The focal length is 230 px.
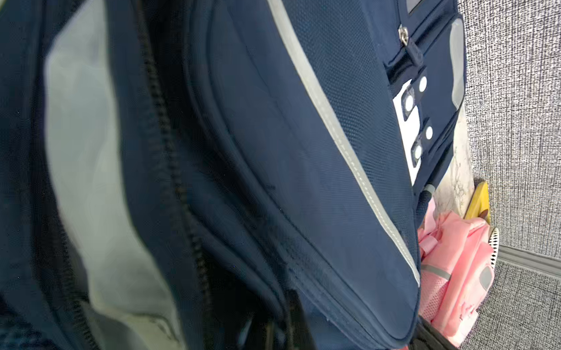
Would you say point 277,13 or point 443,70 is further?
point 443,70

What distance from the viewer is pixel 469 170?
0.563 meters

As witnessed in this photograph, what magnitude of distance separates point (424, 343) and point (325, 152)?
22.5 centimetres

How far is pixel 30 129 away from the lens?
0.201ft

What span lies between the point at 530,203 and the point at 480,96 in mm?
332

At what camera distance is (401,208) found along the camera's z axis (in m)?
0.172

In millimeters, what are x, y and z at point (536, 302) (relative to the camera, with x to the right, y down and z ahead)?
(722, 338, 673)

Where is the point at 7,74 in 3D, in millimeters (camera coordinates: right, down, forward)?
(-79, -27, 61)

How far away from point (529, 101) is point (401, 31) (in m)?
0.486

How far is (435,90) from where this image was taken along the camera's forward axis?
26.0cm

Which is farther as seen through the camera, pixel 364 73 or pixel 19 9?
pixel 364 73

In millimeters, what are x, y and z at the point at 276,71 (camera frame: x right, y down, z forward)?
(-2, -33, 75)

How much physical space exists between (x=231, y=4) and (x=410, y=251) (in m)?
0.192

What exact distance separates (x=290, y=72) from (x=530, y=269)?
1032 millimetres

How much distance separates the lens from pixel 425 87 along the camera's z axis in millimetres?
234

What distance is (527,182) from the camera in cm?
57.3

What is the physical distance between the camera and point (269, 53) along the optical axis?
2.82 inches

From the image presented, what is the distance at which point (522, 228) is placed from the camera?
2.217 ft

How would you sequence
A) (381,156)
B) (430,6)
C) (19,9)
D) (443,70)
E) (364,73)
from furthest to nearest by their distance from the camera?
(443,70) > (430,6) > (381,156) > (364,73) > (19,9)

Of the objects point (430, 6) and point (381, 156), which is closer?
point (381, 156)

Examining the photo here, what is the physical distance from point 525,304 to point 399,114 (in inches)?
33.81

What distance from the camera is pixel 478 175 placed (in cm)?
62.5

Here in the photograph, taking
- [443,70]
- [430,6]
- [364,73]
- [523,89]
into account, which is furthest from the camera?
[523,89]
